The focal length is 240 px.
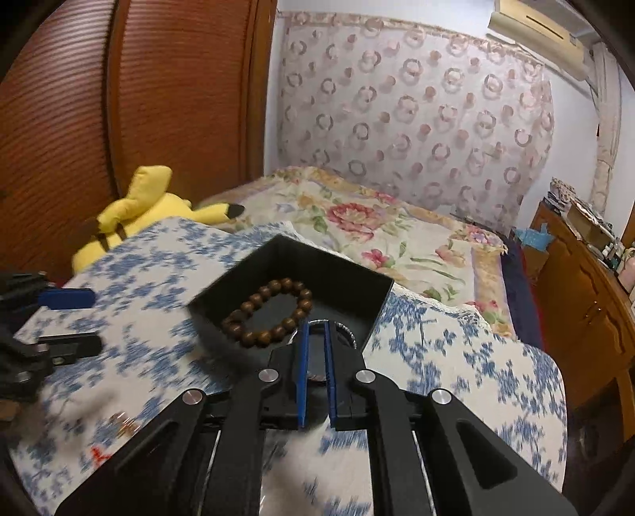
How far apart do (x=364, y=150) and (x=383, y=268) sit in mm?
1407

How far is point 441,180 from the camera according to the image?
1.658 meters

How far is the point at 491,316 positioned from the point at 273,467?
768 mm

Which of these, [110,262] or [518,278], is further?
[518,278]

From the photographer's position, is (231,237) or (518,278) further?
(518,278)

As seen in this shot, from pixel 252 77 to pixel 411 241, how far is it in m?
1.114

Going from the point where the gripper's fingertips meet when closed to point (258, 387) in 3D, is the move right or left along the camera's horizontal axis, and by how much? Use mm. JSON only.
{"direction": "left", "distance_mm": 20}

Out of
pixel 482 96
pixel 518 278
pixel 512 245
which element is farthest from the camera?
pixel 482 96

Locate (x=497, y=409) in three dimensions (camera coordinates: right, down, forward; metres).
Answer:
(0.177, 0.138, 0.159)

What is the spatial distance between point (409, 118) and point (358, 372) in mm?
1971

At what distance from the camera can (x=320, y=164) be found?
2.018 m

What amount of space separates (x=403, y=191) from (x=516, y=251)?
110.0cm

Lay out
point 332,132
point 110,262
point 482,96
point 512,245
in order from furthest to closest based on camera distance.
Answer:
point 332,132, point 482,96, point 512,245, point 110,262

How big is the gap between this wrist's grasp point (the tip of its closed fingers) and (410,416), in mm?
73

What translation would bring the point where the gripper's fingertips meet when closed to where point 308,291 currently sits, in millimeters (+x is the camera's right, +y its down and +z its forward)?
(-9, -12, 123)

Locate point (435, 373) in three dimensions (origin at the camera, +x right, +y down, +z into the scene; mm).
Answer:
(114, 100, 198)

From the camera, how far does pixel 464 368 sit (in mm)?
201

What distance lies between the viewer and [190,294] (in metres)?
0.249

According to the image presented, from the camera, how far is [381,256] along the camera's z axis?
2.724 feet

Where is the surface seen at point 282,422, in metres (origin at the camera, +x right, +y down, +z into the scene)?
(-0.010, 0.048, 0.064)

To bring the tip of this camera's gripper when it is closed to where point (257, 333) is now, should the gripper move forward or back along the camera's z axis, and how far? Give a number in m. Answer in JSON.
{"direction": "forward", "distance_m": 0.083}

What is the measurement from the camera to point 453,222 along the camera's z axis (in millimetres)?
1119

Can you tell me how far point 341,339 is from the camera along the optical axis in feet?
0.344

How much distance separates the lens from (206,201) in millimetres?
940

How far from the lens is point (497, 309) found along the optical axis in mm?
653

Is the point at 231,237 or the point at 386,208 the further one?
the point at 386,208

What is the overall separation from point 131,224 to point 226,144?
73.1cm
